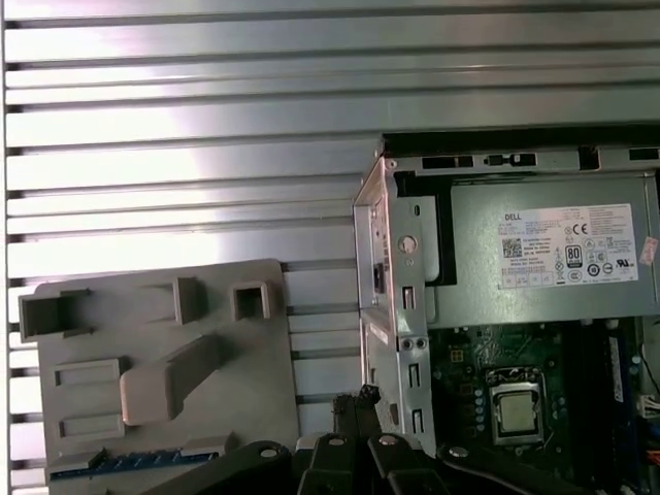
Operator: What's the camera's distance to point (657, 332), in m? Use a full sentence.
Robot: The distance from the camera to point (657, 332) comes out to 0.376 m.
Operator: So how far away from us is point (255, 268) in this picture, in m? Use a full sentence.
Robot: Point (255, 268) has a depth from the camera of 0.363 m.
Operator: Say the depth of point (296, 246). Answer in m. Use a full sentence.
Robot: From the viewpoint of this photo, point (296, 246) is 0.371 m away.
Operator: how far point (55, 249) from point (255, 268)
Answer in m. Use a full sentence.
Robot: The 3D distance between point (55, 249) and point (255, 268) comes to 0.182 m.
Operator: Depth comparison between point (592, 307) and point (119, 317): which is farther? Use a full sentence.
Robot: Comparing point (592, 307) with point (119, 317), the object at greater depth is point (119, 317).
Operator: How far into the scene is point (55, 249), counting from the camera, in m? Use a full sentence.
Robot: The range from the camera to point (55, 249) is 0.364 m.
Operator: Can you measure point (119, 317) to point (592, 307), in m? Use a full sentence.
Robot: The segment joining point (119, 317) and point (592, 307) has a length of 0.354 m.
Operator: What's the distance from my viewpoint to point (293, 263), in m? Use a full sentence.
Robot: Point (293, 263) has a depth from the camera of 0.371 m.
